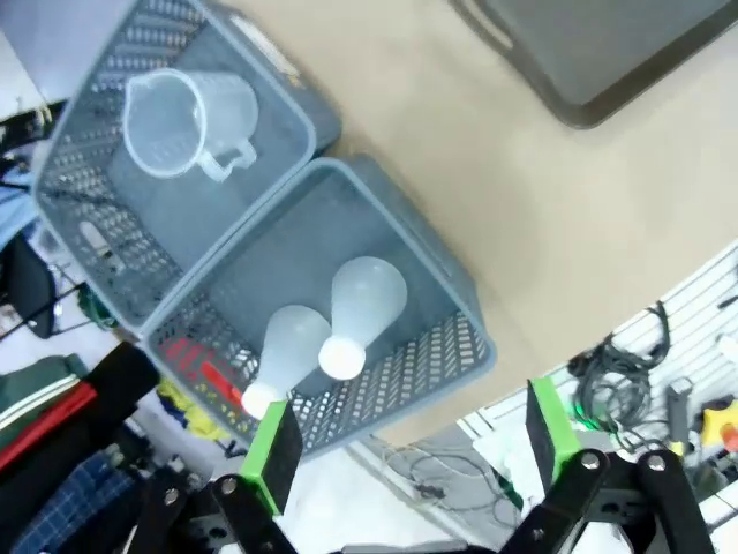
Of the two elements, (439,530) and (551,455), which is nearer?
(551,455)

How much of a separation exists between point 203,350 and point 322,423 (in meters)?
0.166

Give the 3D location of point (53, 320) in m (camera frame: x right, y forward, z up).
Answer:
(-1.285, 1.343, -0.147)

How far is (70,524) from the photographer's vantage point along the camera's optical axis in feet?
2.682

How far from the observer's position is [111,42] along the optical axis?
278mm

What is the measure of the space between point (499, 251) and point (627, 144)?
0.180 meters

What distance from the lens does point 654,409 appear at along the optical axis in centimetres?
61.6

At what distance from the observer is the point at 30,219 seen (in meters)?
1.344

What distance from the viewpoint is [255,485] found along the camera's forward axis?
0.324 feet

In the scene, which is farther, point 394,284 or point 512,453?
point 512,453

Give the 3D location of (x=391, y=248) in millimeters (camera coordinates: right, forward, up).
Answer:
(21, 442, 37)

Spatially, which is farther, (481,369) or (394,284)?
(394,284)

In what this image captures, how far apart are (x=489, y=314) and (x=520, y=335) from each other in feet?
0.157

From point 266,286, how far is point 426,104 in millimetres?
275

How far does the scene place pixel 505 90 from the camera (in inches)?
14.08

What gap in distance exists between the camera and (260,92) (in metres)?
0.393

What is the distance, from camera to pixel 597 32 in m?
0.308

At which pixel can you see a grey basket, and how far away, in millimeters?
(450, 347), 407 millimeters
